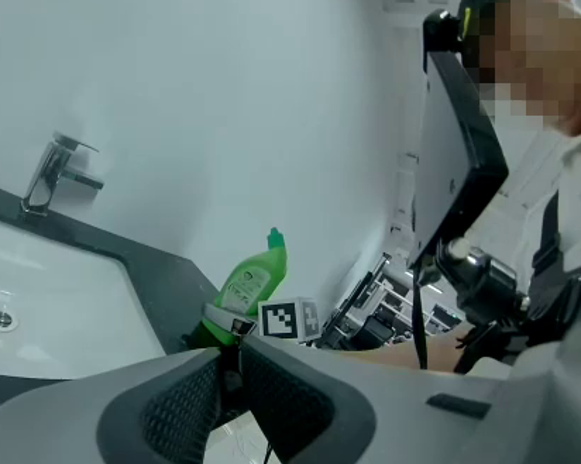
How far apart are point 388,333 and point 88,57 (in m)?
4.128

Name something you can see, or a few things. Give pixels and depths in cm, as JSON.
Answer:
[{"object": "bottle", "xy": [244, 287], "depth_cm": 36.9}]

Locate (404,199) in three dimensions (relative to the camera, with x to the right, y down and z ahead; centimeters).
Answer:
(189.2, -52.7, 352.6)

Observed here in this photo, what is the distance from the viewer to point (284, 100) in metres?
0.715

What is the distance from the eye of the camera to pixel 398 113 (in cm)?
186.1

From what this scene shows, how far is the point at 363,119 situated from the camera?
4.260 ft

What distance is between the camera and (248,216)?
83.1 cm

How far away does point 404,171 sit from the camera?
2586 mm

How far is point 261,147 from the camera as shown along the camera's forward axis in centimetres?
72.6

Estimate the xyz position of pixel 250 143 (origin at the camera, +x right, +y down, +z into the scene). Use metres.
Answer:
(-0.124, -0.299, 0.677)

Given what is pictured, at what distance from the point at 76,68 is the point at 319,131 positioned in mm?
934

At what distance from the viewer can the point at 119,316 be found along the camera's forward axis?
0.768ft

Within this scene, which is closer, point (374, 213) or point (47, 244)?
point (47, 244)

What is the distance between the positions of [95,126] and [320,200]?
1141 millimetres

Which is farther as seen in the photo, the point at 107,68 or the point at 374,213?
the point at 374,213

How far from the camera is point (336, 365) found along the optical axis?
77 millimetres

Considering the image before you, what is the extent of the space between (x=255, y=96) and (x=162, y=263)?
1.911 feet
